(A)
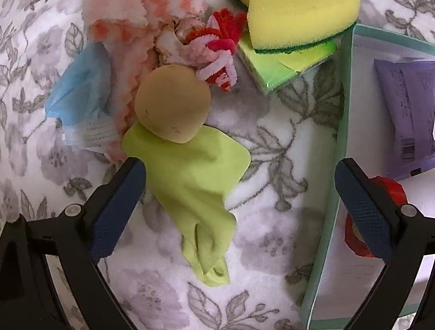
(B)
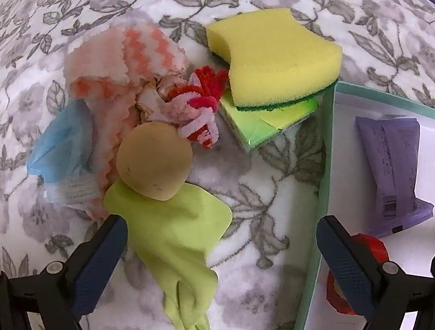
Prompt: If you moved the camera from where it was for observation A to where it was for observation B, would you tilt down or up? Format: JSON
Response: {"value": "up"}

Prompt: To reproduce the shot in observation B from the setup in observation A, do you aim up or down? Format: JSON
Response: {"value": "up"}

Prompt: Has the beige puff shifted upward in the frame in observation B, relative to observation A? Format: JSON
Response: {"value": "no"}

